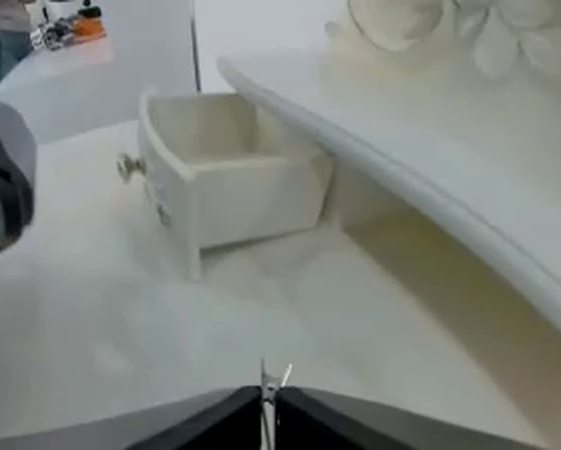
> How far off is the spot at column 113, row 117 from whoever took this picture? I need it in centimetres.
Maybe 83.6 centimetres.
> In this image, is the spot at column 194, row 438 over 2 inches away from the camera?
yes
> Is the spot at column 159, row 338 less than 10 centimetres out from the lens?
no
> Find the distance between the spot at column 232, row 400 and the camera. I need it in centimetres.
It's 9.6 centimetres away.
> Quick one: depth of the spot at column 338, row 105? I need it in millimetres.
175 millimetres from the camera.
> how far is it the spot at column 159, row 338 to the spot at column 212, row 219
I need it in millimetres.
My estimate is 77 millimetres.
